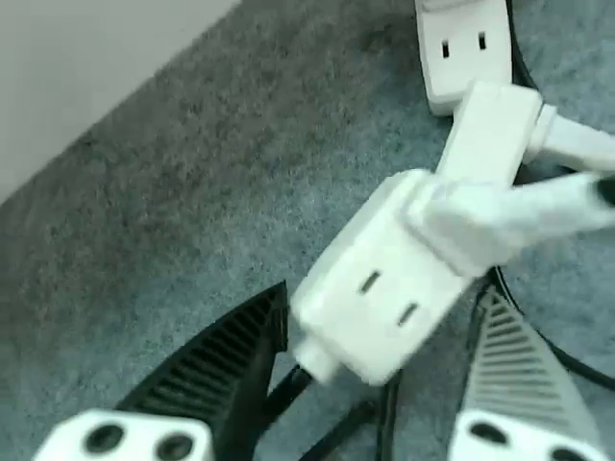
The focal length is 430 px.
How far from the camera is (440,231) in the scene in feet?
0.312

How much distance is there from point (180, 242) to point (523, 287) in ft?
0.452

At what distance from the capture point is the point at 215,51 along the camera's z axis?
211 mm

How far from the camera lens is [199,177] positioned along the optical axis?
0.198 m

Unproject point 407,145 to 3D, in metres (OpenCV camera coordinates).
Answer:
(0.038, -0.033, 0.167)

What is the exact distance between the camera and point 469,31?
146 millimetres

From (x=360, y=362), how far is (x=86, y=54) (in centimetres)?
18.4

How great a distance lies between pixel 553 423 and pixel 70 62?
0.221m

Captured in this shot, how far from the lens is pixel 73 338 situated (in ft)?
0.662

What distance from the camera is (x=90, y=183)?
0.723 feet

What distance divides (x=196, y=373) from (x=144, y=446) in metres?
0.022

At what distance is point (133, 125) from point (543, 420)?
211 millimetres

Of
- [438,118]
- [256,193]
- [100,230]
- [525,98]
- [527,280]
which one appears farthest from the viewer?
[100,230]

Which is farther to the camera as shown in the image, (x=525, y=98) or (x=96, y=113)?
(x=96, y=113)

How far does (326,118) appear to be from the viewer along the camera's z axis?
0.182m

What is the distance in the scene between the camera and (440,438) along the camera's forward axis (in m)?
0.141

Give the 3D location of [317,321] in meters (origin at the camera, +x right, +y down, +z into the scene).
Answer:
(0.002, 0.021, 0.102)

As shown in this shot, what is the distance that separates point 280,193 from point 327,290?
0.087 metres

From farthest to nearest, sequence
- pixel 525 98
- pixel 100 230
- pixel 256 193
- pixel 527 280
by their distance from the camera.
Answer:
pixel 100 230
pixel 256 193
pixel 527 280
pixel 525 98

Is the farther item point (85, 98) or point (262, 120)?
point (85, 98)

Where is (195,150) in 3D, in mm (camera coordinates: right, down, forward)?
(-52, -38, 202)

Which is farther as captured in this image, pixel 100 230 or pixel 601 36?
pixel 100 230

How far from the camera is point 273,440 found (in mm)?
160
